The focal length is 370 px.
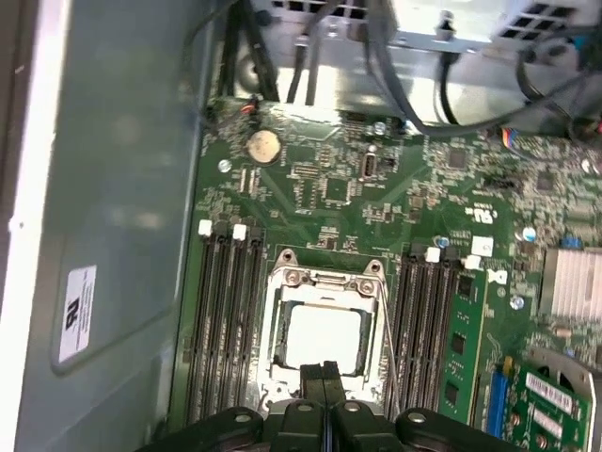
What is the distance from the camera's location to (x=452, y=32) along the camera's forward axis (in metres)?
0.155

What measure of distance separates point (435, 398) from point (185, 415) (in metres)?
0.156

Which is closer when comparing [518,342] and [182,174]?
[182,174]

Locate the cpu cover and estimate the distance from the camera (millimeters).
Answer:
(324, 279), 229 millimeters

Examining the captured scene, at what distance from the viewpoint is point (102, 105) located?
0.399 ft

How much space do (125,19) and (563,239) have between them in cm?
26.3

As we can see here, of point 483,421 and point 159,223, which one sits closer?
point 159,223

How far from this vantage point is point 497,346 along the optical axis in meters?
0.235

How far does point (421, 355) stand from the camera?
23.3 centimetres

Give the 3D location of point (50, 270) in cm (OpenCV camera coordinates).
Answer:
(-7.2, 1.2, 10.7)

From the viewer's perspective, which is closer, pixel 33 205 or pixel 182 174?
pixel 33 205

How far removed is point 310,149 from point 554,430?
19.9 cm

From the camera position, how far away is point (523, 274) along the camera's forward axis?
23.6 centimetres

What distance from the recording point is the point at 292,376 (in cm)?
22.8

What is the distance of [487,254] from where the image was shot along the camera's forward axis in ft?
0.773

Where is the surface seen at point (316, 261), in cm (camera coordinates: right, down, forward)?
(1.1, 2.0, 23.5)

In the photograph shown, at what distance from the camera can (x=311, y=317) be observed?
0.227m

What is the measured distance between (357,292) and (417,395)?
0.246 feet
